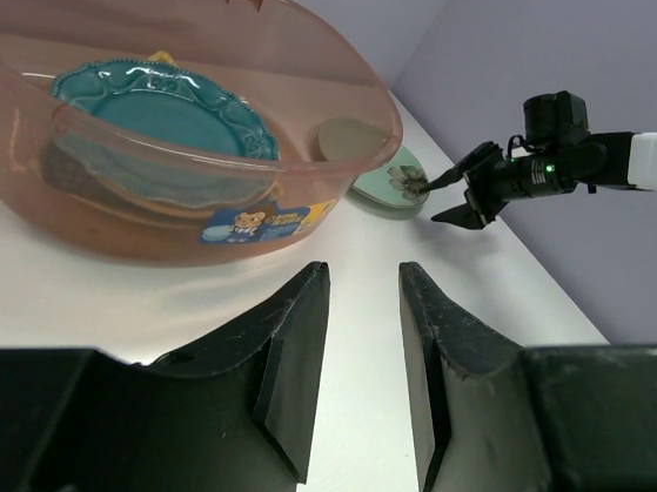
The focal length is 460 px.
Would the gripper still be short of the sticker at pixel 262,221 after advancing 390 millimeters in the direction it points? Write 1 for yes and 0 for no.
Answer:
0
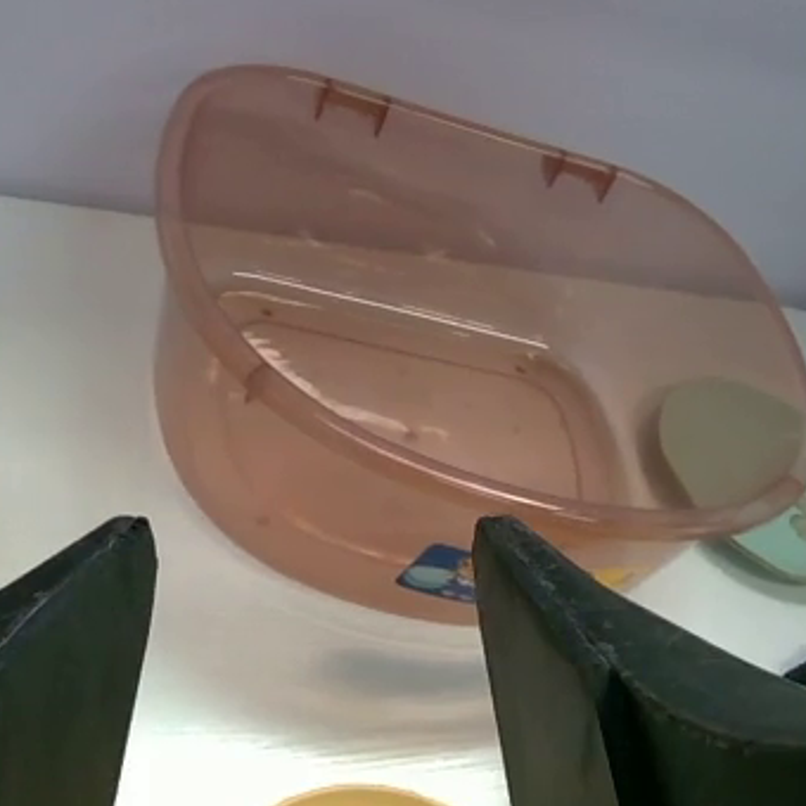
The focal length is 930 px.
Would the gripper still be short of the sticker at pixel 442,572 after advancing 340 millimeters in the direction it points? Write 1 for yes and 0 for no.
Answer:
0
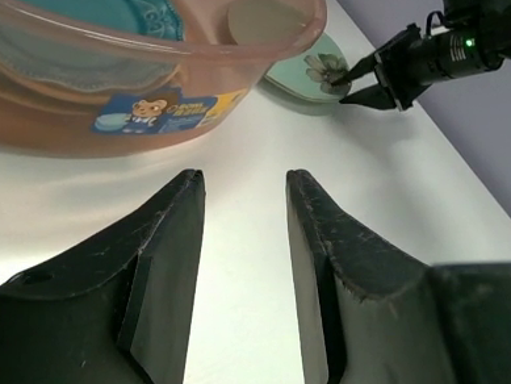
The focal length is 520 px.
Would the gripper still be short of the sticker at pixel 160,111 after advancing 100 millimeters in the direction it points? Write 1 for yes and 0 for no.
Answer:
1
